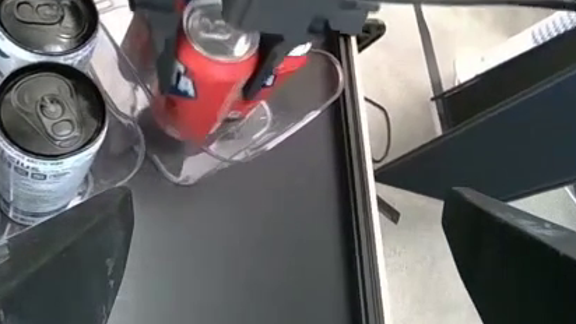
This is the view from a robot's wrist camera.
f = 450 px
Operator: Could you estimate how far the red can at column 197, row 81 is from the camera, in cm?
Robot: 31
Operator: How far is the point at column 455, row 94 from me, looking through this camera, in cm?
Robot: 197
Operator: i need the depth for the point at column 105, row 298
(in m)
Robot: 0.10
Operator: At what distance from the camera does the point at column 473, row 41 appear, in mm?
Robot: 2406
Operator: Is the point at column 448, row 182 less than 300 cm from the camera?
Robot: Yes
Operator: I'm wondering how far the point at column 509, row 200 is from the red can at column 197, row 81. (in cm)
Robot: 167
